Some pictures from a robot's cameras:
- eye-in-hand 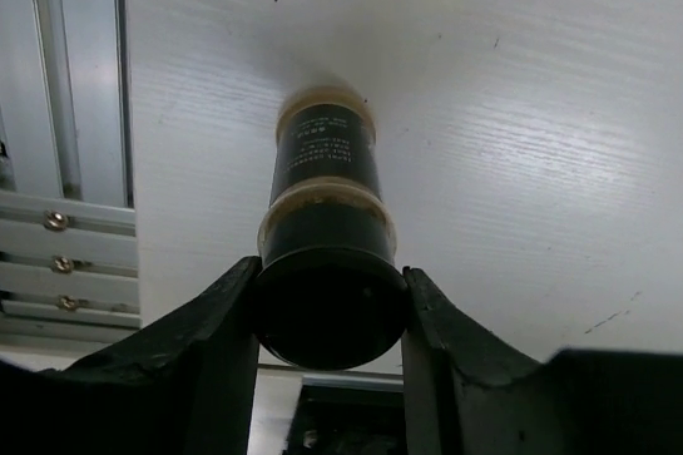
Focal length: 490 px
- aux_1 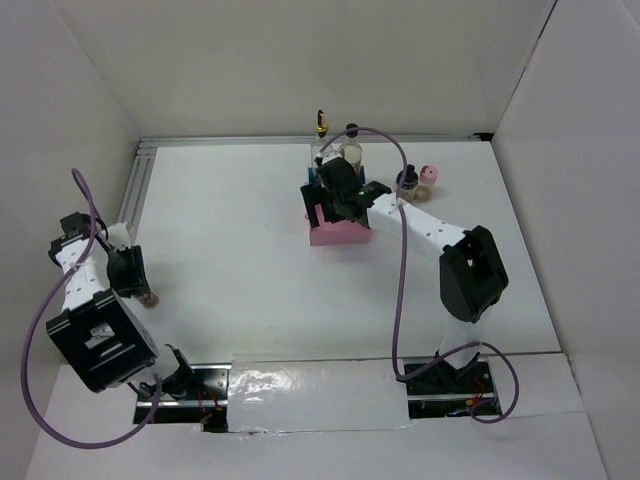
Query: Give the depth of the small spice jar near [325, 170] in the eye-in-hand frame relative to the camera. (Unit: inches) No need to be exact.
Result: 6 inches
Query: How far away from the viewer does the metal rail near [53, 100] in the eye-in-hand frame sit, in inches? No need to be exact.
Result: 8 inches
